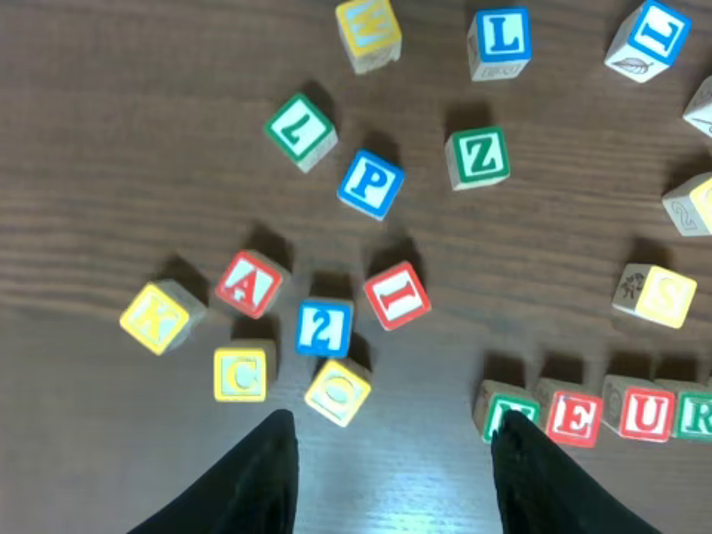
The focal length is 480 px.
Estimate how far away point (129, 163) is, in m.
0.30
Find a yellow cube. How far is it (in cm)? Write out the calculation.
Pixel: (340, 387)
Opposite edges: (322, 415), (356, 364)
Size in pixels = √((356 - 322)² + (415 - 364)²) = 61 px
True size ≈ 3.5 cm
Distance = focal length × true size / size in pixels = 480 × 3.5 / 61 = 27.5 cm
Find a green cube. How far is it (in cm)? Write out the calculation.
Pixel: (301, 131)
Opposite edges: (283, 151), (322, 112)
Size in pixels = √((322 - 283)² + (151 - 112)²) = 55 px
True size ≈ 3.1 cm
Distance = focal length × true size / size in pixels = 480 × 3.1 / 55 = 27.1 cm
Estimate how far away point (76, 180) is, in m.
0.30
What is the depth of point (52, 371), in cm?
30.4
